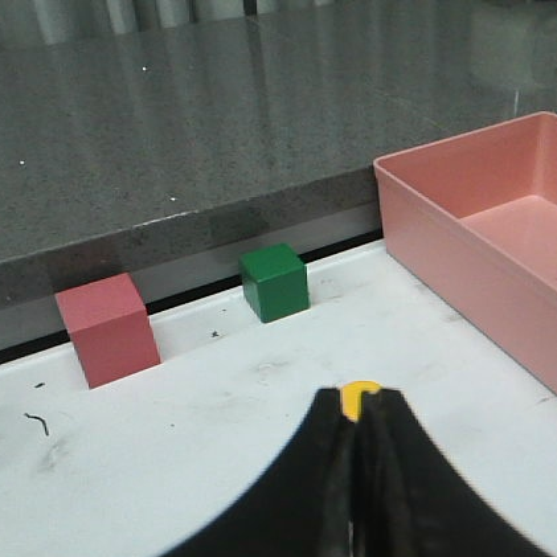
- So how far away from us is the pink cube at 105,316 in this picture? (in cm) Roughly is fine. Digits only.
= 51
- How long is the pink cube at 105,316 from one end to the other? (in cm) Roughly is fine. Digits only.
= 8
